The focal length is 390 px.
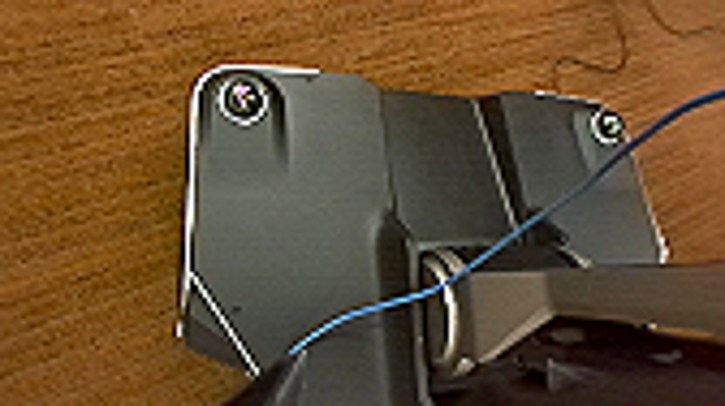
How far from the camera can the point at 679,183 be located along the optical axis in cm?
98.9

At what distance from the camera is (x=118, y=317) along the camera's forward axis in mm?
635

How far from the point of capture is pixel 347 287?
407 millimetres

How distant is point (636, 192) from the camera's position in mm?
600

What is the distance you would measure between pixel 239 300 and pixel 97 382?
41.8cm

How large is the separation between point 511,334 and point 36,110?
2.503 feet

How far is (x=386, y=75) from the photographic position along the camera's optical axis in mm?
827

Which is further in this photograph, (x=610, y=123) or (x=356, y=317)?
(x=610, y=123)

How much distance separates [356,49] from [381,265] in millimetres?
569

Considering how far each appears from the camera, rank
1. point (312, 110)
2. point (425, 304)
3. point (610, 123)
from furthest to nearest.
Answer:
point (610, 123), point (312, 110), point (425, 304)

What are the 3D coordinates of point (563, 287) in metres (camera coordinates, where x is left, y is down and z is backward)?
(-0.135, 0.057, -0.264)

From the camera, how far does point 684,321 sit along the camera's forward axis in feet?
0.654

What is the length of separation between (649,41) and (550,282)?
3.644 ft

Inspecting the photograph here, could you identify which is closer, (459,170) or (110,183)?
(459,170)

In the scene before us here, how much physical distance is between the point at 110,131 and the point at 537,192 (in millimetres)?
694

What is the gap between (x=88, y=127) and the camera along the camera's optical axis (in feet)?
2.171

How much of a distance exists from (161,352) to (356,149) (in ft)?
1.558

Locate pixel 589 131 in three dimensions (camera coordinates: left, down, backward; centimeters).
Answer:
(-34.3, -10.8, -59.2)

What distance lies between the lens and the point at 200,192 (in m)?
0.404

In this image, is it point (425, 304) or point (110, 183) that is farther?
point (110, 183)

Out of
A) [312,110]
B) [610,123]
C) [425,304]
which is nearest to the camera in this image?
[425,304]

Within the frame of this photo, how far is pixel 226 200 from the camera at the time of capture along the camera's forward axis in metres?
0.407

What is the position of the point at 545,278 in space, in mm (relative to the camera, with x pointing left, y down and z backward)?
(-130, 53, -276)
